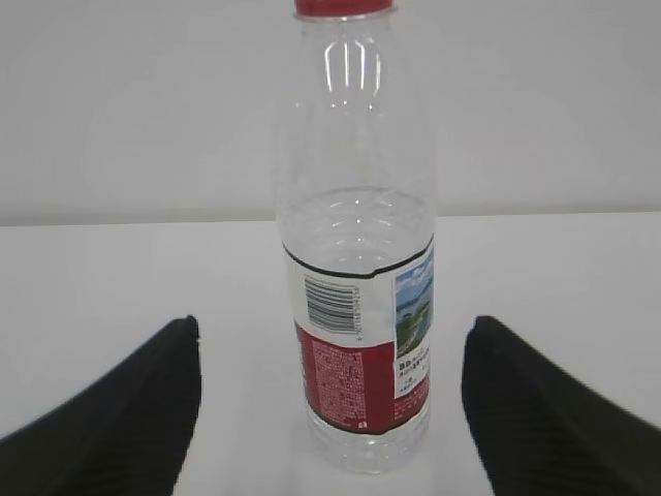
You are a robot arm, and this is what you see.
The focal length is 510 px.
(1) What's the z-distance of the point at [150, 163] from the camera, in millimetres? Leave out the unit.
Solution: 449
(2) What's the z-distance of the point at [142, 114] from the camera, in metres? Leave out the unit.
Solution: 0.424
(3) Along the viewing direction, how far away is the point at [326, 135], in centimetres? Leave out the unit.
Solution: 16.9
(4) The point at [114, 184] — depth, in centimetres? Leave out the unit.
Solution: 46.3
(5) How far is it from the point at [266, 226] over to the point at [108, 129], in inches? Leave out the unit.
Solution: 6.1
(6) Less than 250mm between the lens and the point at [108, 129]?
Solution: No
